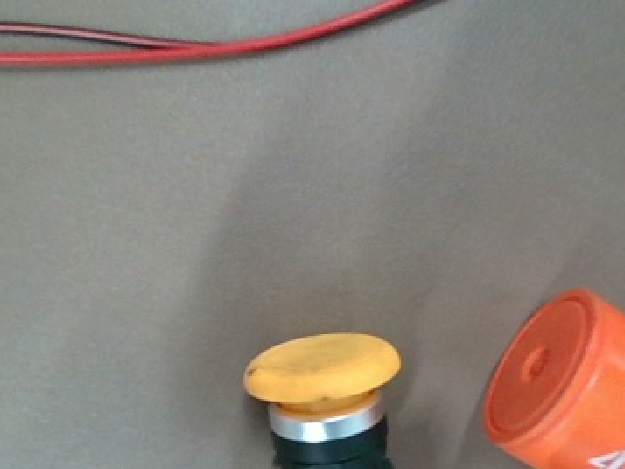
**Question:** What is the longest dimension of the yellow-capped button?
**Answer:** 3.6 cm

